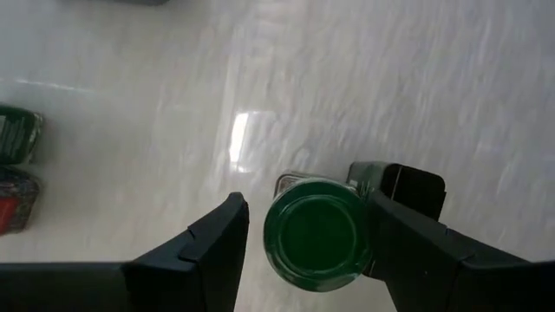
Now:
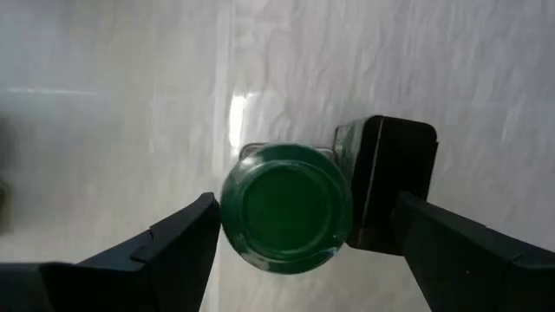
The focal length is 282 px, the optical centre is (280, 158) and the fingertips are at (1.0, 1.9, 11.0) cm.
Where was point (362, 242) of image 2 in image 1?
[373, 271]
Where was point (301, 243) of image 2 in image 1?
[329, 266]
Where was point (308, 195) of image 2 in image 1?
[339, 227]
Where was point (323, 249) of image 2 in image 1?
[346, 273]
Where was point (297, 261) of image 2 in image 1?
[324, 280]
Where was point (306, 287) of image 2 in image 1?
[309, 308]
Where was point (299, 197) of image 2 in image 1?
[331, 228]
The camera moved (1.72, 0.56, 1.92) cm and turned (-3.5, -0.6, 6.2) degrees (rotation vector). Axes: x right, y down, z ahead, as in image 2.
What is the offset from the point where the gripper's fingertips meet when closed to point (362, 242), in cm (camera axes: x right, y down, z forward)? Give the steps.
In image 1: (373, 271)
Lens distortion: small
With the camera's turn undone = (373, 271) rotated by (3.5, 0.6, -6.2) degrees = (385, 241)
Parallax in x = 385 - 362 = 23 px
Pixels from centre = 385 - 280 = 105 px
Depth = (focal length * move right - pixels from centre * move ahead) / parallax = (282 * 1.72 - 105 * 1.92) / 23 = (485.04 - 201.6) / 23 = 283.44 / 23 = 12.3 cm
Right of the camera = (x - centre x) * depth / focal length = (362 - 280) * 12.3 / 282 = 3.6 cm
Down from the camera = (y - centre y) * depth / focal length = (242 - 158) * 12.3 / 282 = 3.7 cm
Offset = (right, down, depth) - fingertips = (3.6, 3.7, 12.3) - (1.0, 1.9, 11.0) = (2.6, 1.8, 1.3) cm
Between the fingers? no
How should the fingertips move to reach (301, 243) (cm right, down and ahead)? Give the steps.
In image 1: (329, 266)
Lens distortion: small
With the camera's turn undone = (329, 266) rotated by (3.5, 0.6, -6.2) degrees = (341, 241)
Parallax in x = 341 - 301 = 40 px
Pixels from centre = 341 - 280 = 61 px
Depth = (focal length * move right - pixels from centre * move ahead) / parallax = (282 * 1.72 - 61 * 1.92) / 40 = (485.04 - 117.12) / 40 = 367.92 / 40 = 9.2 cm
Right of the camera = (x - centre x) * depth / focal length = (301 - 280) * 9.2 / 282 = 0.7 cm
Down from the camera = (y - centre y) * depth / focal length = (243 - 158) * 9.2 / 282 = 2.8 cm
Offset = (right, down, depth) - fingertips = (0.7, 2.8, 9.2) - (1.0, 1.9, 11.0) = (-0.3, 0.9, -1.8) cm
Between the fingers? yes
